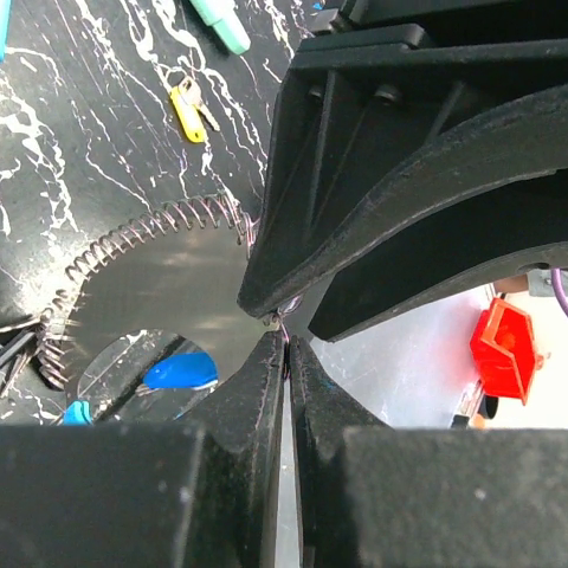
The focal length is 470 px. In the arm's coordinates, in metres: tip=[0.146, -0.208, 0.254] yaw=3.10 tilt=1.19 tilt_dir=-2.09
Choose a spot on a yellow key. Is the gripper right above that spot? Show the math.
Yellow key: pixel (188, 115)
Spot straight below the gripper: (17, 335)
Error right in the image: about 0.120 m
Error up in the image: about 0.191 m
Image right, in the arm's axes = (cos(yaw), sin(yaw)) = (cos(3.10), sin(3.10)) = (-0.999, 0.042)
Image up, in the arm's axes = (-sin(yaw), cos(yaw)) = (-0.042, -0.999)
Move = error right * image right + error up * image up = 0.120 * (-0.999, 0.042) + 0.191 * (-0.042, -0.999) = (-0.128, -0.186) m
Target = tip + move = (0.146, -0.208) + (-0.128, -0.186) = (0.018, -0.394) m
Distance to move = sqrt((-0.128)^2 + (-0.186)^2) = 0.226 m
Lined up (within 0.02 m)? 0.226 >= 0.02, so no
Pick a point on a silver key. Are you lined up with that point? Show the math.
Silver key: pixel (191, 91)
Spot straight below the gripper: (17, 335)
Error right in the image: about 0.121 m
Error up in the image: about 0.213 m
Image right, in the arm's axes = (cos(yaw), sin(yaw)) = (cos(3.10), sin(3.10)) = (-0.999, 0.042)
Image up, in the arm's axes = (-sin(yaw), cos(yaw)) = (-0.042, -0.999)
Move = error right * image right + error up * image up = 0.121 * (-0.999, 0.042) + 0.213 * (-0.042, -0.999) = (-0.130, -0.208) m
Target = tip + move = (0.146, -0.208) + (-0.130, -0.208) = (0.016, -0.416) m
Distance to move = sqrt((-0.130)^2 + (-0.208)^2) = 0.245 m
Lined up (within 0.02 m)? 0.245 >= 0.02, so no
